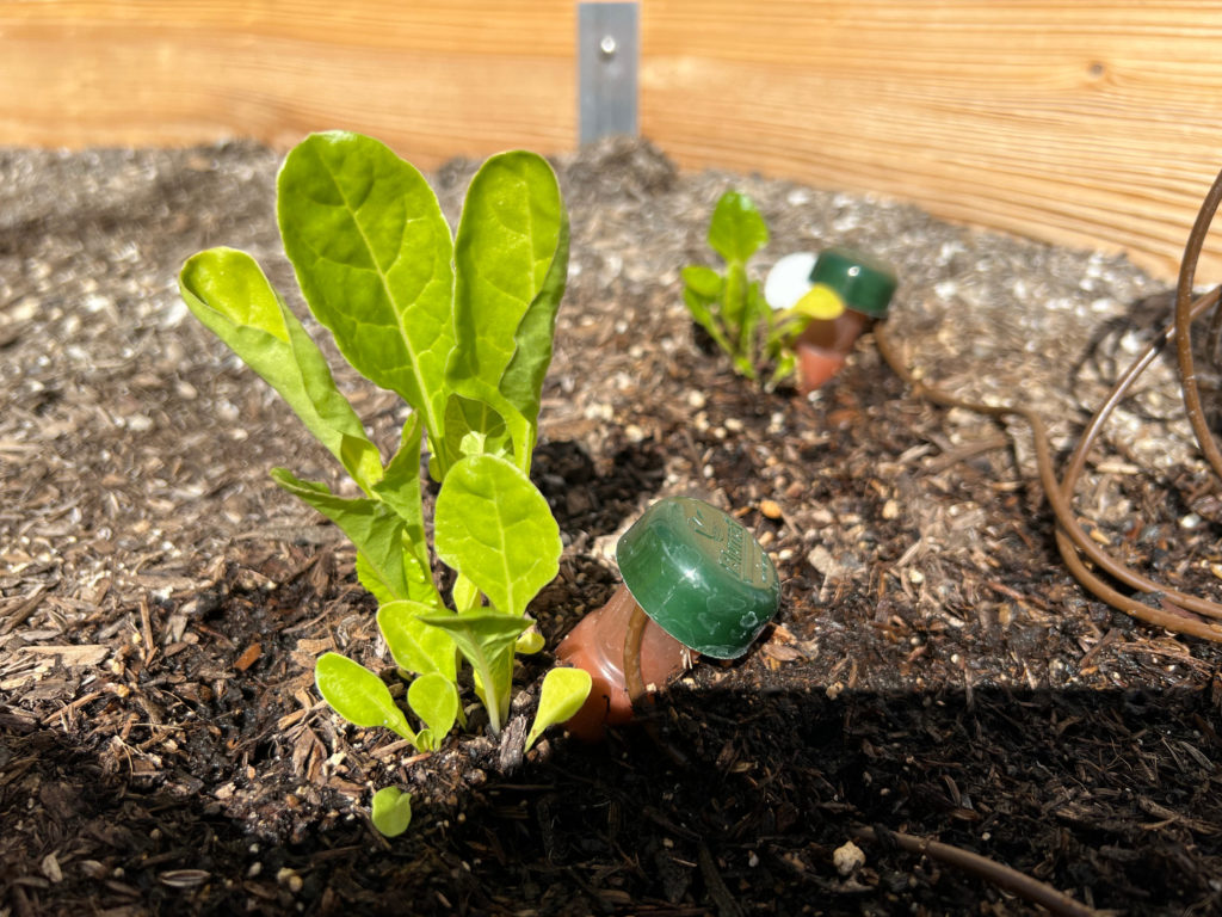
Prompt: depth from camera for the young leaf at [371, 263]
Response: 26.6 cm

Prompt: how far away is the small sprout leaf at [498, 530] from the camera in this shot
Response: 26.1 cm

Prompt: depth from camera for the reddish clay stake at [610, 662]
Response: 31.5 cm

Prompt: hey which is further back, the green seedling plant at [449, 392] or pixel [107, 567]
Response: pixel [107, 567]

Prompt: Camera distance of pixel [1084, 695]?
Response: 33.2 cm

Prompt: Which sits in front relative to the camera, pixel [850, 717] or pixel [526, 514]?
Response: pixel [526, 514]

